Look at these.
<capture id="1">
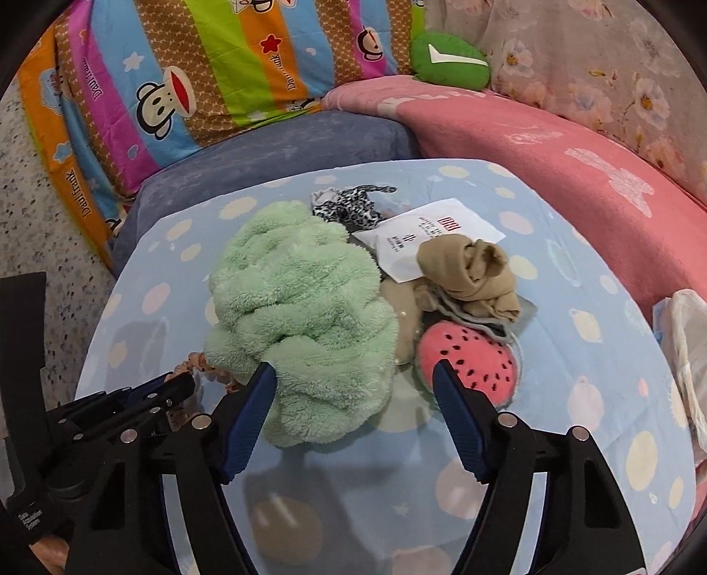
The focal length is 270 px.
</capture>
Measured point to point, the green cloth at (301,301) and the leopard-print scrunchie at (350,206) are 12 cm apart.
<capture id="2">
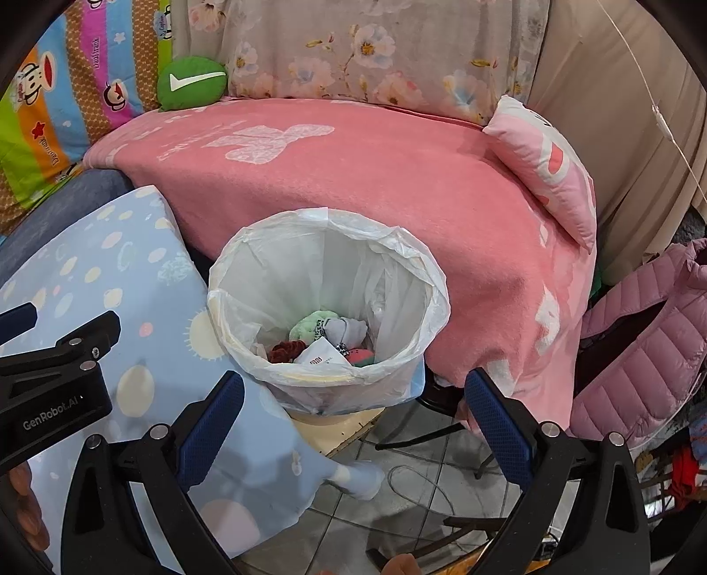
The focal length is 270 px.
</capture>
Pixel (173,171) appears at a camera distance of 43 cm.
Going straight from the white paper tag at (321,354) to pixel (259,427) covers 19 cm.
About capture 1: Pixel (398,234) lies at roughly 20 cm from the camera.
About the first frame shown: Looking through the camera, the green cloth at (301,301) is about 13 cm away.
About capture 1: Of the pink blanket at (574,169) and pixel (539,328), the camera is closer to pixel (539,328).
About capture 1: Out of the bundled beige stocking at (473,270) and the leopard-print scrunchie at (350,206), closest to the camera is the bundled beige stocking.
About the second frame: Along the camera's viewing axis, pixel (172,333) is 23 cm out.
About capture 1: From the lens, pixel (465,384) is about 15 cm away.
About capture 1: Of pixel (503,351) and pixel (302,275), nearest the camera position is pixel (302,275).
